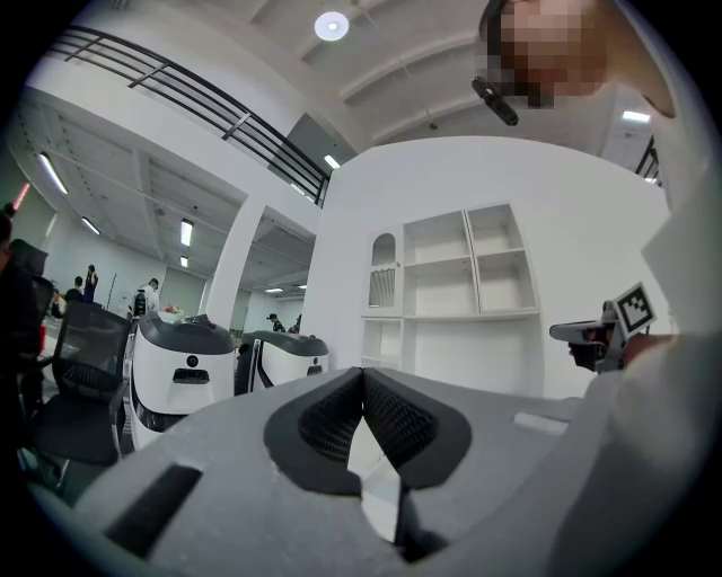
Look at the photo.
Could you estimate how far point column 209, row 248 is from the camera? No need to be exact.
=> About 3.0 m.
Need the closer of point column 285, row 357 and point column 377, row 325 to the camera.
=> Point column 285, row 357 is the nearer one.
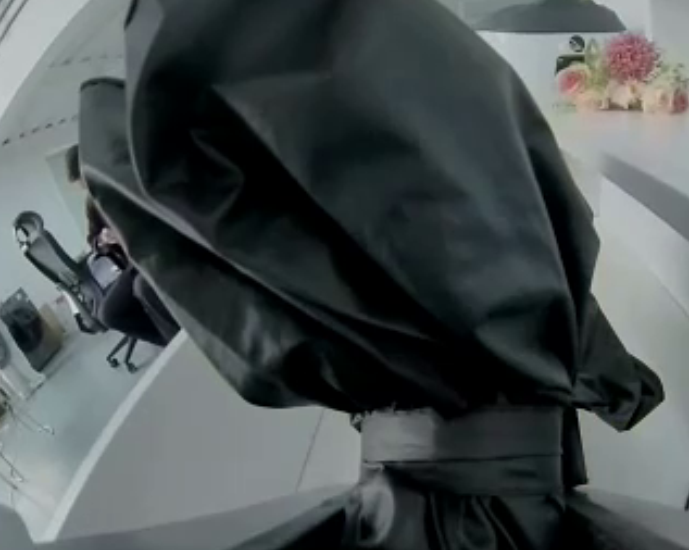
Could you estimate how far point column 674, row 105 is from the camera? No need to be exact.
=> About 0.2 m.
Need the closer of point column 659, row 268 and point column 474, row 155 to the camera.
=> Point column 474, row 155 is the nearer one.
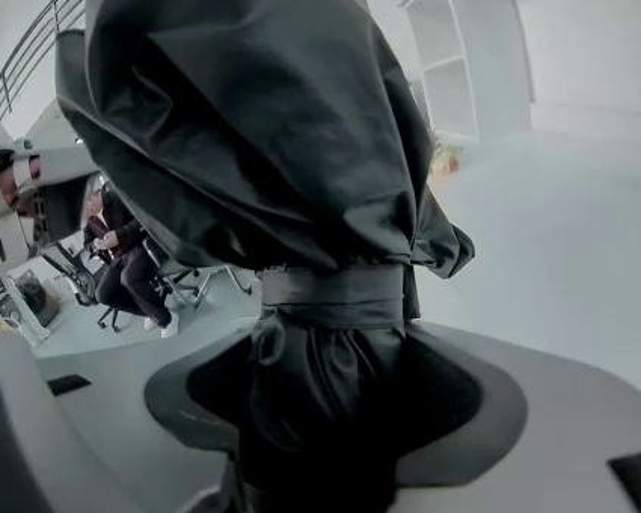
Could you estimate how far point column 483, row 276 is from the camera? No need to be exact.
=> About 0.2 m.
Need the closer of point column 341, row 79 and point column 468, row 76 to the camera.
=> Point column 341, row 79 is the nearer one.
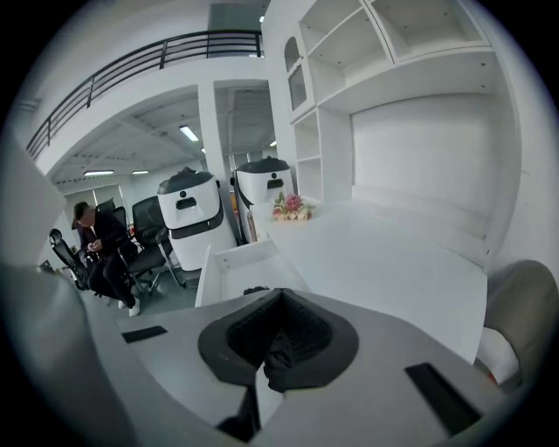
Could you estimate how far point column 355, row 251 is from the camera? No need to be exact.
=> About 0.3 m.
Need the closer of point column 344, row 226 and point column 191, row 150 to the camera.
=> Point column 344, row 226 is the nearer one.
